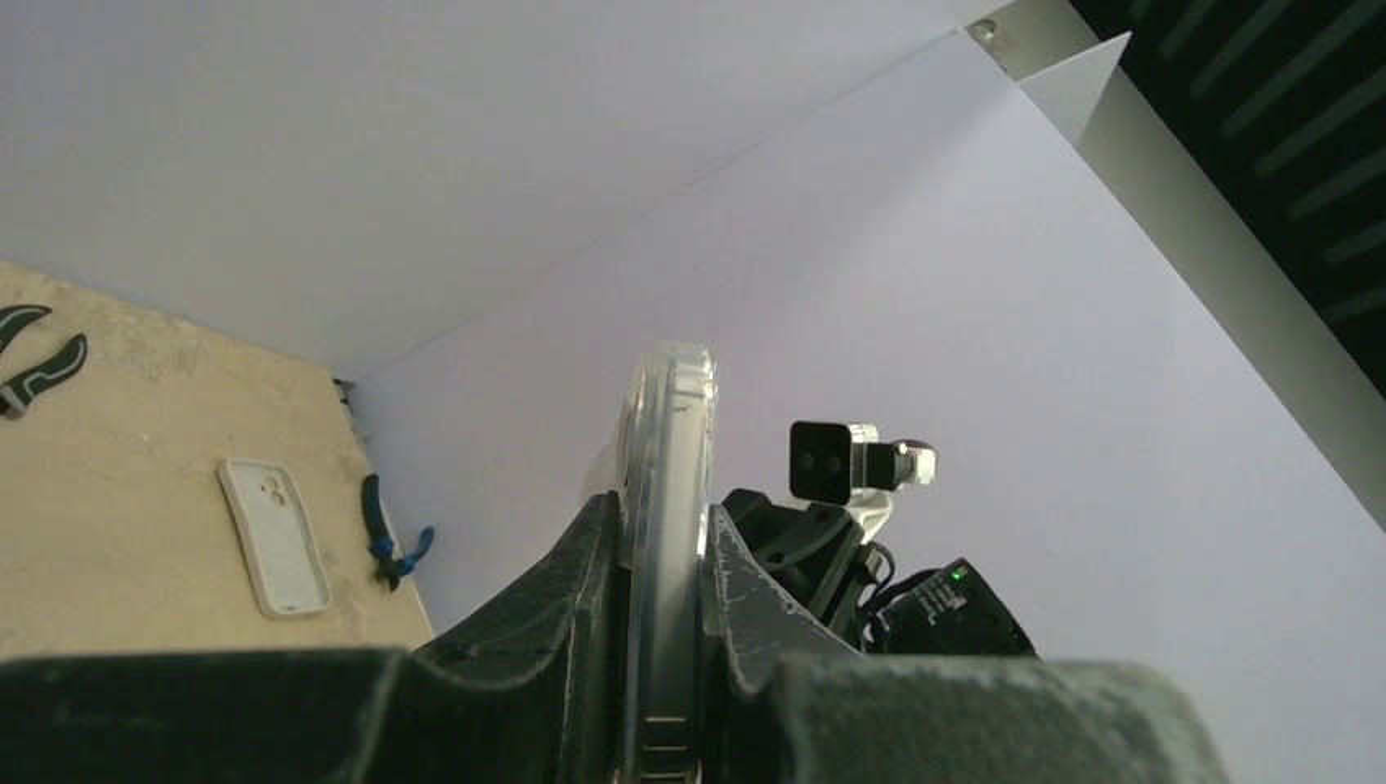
distance camera to the white case at (275, 534) ... 63.3 centimeters
real length of the white case at (275, 534) ... 15.6 centimeters
range to the cased phone at (667, 490) ... 11.3 centimeters
